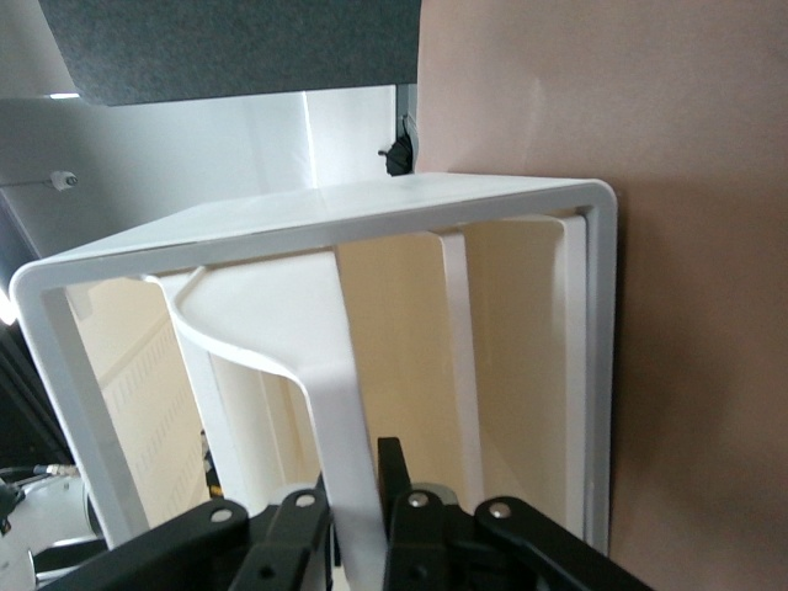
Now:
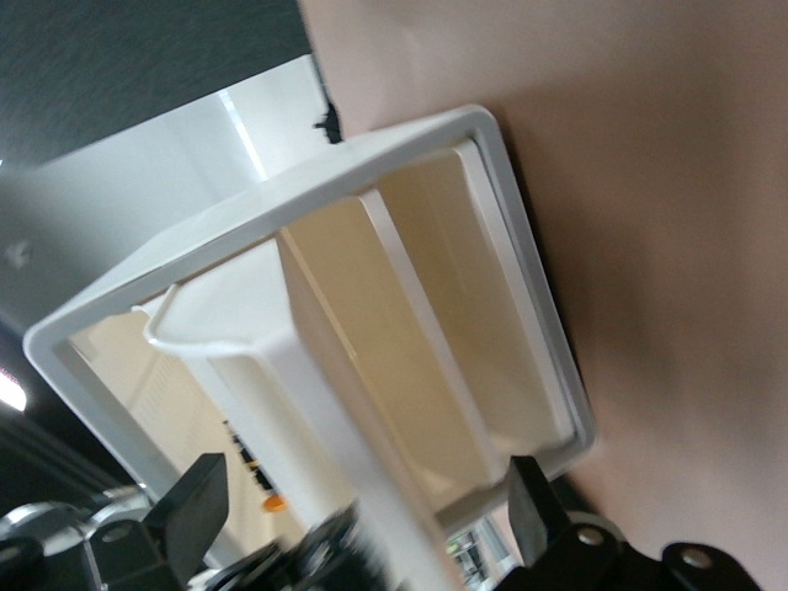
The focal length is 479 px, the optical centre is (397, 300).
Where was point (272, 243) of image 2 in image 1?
[329, 257]
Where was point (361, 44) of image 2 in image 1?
[472, 84]
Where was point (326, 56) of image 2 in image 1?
[426, 87]
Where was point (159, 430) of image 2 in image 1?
[127, 418]
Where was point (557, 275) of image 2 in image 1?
[624, 392]
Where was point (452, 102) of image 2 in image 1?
[561, 169]
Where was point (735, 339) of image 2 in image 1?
out of view
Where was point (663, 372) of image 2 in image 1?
[737, 559]
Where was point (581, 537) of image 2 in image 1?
on the gripper
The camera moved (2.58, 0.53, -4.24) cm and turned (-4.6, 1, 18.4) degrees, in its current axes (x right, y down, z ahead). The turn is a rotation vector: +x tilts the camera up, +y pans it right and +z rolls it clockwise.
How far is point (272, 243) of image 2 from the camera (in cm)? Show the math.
Match in image 1: (329, 257)
Lens distortion: small
Corrected for the turn = (329, 257) rotated by (4.6, -1, -18.4) degrees = (304, 244)
Parallax in x = 304 - 272 = 32 px
Pixels from centre = 304 - 397 = -93 px
Depth = (focal length × move right - pixels from centre × move ahead) / parallax = (479 × 2.58 - (-93) × (-4.24)) / 32 = (1235.82 - 394.32) / 32 = 841.5 / 32 = 26.3 cm
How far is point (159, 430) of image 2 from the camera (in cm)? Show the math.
Match in image 1: (127, 418)
Lens distortion: small
Corrected for the turn = (127, 418) rotated by (4.6, -1, -18.4) degrees = (167, 458)
Parallax in y = 458 - 430 = 28 px
Pixels from centre = 458 - 300 = 158 px
Depth = (focal length × move down - pixels from centre × move ahead) / parallax = (479 × 0.53 - 158 × (-4.24)) / 28 = (253.87 - (-669.92)) / 28 = 923.79 / 28 = 33.0 cm
